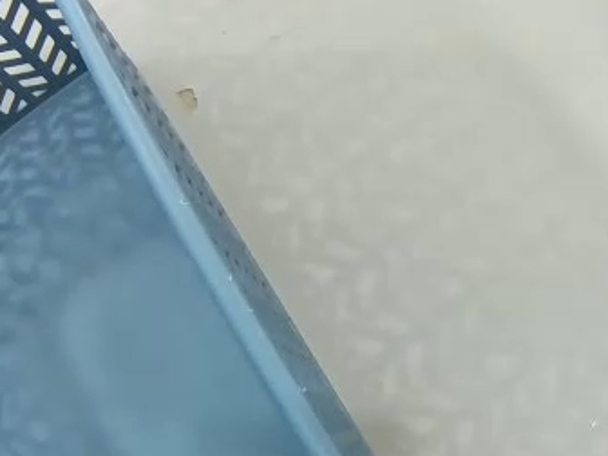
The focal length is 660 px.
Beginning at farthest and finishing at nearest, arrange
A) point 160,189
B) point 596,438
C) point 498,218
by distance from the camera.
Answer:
point 498,218
point 596,438
point 160,189

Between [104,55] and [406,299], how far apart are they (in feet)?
0.492

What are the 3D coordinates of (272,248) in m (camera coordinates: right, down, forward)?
(-0.013, 0.008, 0.267)

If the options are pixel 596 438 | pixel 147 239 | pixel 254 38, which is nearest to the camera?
pixel 596 438

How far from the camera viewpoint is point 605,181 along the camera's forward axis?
0.248 metres

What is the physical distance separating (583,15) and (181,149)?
7.49 inches

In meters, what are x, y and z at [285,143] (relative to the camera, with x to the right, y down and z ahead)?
(-0.008, -0.036, 0.278)

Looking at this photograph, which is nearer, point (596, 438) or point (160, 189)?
point (160, 189)

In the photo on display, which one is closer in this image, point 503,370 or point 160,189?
point 160,189

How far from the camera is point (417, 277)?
253 millimetres

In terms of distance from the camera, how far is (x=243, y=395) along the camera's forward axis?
249 mm

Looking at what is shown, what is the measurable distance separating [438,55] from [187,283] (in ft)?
0.476

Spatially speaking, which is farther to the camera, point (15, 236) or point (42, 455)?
point (15, 236)

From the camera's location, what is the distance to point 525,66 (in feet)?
0.878

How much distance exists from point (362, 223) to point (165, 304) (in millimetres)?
87

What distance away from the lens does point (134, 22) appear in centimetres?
31.2

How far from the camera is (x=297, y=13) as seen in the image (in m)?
0.295

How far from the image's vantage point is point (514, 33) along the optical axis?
10.73 inches

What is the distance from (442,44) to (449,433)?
0.165 meters

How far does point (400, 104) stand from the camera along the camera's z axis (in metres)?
0.273

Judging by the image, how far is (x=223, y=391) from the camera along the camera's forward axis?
0.823 ft

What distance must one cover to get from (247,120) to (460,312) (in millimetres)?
123

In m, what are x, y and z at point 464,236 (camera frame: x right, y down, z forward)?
(0.063, 0.003, 0.254)
